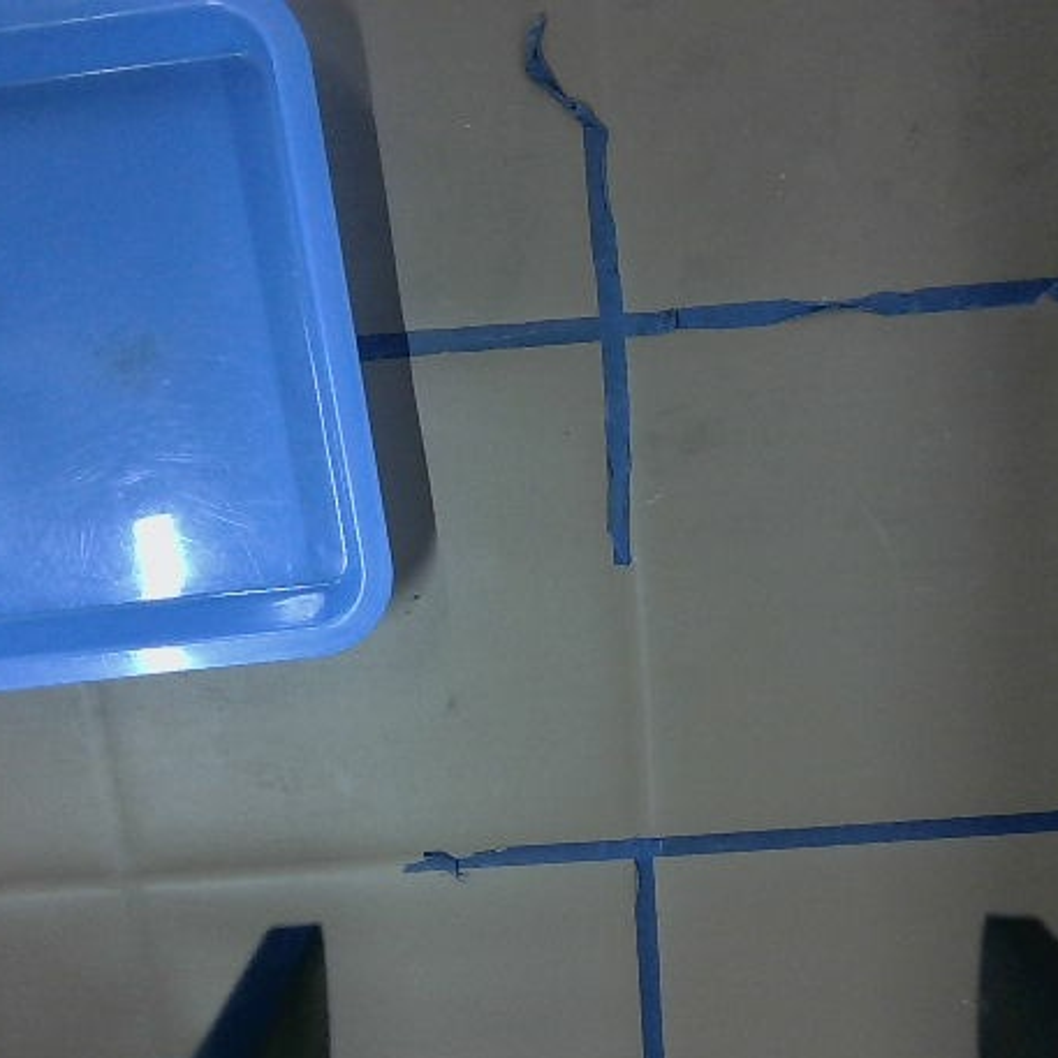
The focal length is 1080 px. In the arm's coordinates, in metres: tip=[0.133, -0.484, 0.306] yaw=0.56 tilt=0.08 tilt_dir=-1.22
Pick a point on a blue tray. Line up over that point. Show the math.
Blue tray: pixel (96, 445)
Where the gripper would land: (608, 552)
Error right in the image: about -0.217 m
Error up in the image: about 0.051 m
Image right, in the arm's axes = (cos(yaw), sin(yaw)) = (cos(0.56), sin(0.56)) = (0.847, 0.531)
Image up, in the arm's axes = (-sin(yaw), cos(yaw)) = (-0.531, 0.847)
Move = error right * image right + error up * image up = -0.217 * (0.847, 0.531) + 0.051 * (-0.531, 0.847) = (-0.211, -0.072) m
New position = tip + move = (0.133, -0.484) + (-0.211, -0.072) = (-0.078, -0.556) m
Distance to move = sqrt((-0.211)^2 + (-0.072)^2) = 0.223 m
Already lined up (within 0.02 m)? 0.223 >= 0.02, so no
